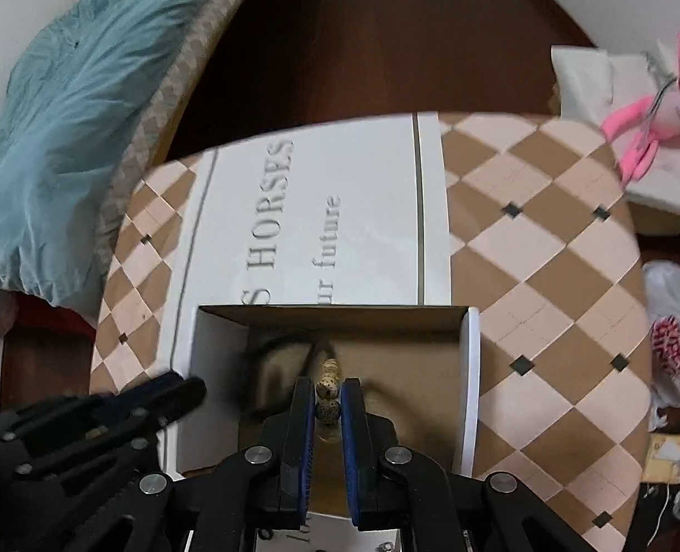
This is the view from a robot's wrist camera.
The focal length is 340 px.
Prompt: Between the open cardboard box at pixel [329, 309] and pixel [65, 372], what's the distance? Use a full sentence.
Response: Pixel [65, 372] lies at a distance from the open cardboard box at pixel [329, 309] of about 1343 mm.

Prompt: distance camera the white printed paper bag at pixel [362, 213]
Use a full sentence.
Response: The distance from the camera to the white printed paper bag at pixel [362, 213] comes out to 284 mm.

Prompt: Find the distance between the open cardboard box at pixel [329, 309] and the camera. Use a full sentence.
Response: The distance from the camera to the open cardboard box at pixel [329, 309] comes out to 198 mm.

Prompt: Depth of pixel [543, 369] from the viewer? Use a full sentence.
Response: Pixel [543, 369] appears at a camera distance of 203 mm.

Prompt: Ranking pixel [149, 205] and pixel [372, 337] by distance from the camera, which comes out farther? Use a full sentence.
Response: Between pixel [149, 205] and pixel [372, 337], the more distant from the lens is pixel [149, 205].

